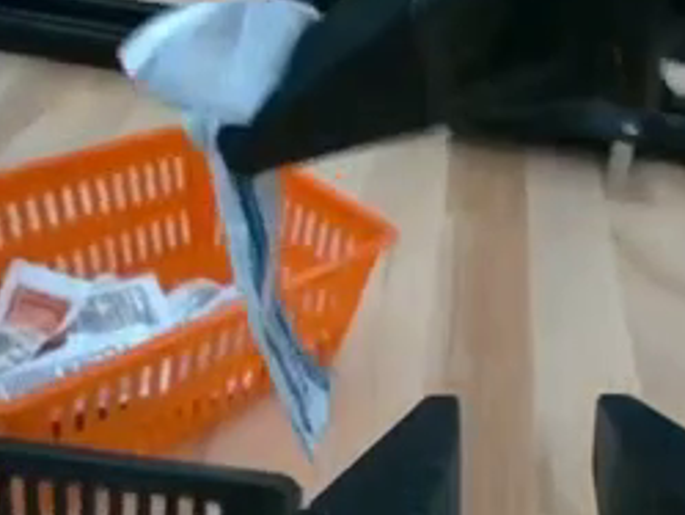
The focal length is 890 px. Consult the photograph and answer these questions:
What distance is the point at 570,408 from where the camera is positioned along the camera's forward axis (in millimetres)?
339

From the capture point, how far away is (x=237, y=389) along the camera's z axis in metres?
0.313

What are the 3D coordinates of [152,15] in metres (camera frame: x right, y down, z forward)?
(-0.119, -0.154, 0.592)

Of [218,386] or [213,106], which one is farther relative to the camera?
[218,386]

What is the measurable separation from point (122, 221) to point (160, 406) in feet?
0.358

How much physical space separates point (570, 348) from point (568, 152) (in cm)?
19.8

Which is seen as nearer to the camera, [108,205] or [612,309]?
[108,205]

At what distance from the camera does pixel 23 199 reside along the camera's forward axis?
1.117ft

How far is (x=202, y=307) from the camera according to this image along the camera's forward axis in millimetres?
358

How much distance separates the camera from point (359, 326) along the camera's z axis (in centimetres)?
37.2

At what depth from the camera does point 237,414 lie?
0.321 m

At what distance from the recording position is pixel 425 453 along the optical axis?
0.086 metres

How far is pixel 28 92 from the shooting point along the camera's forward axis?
52.4 centimetres

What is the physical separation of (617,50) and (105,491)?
164 millimetres

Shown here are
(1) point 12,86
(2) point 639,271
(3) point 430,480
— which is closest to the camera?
(3) point 430,480

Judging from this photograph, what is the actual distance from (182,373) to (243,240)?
0.133 meters

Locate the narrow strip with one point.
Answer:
(276, 320)

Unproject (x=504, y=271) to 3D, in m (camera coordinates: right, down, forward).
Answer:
(0.078, 0.007, 0.417)
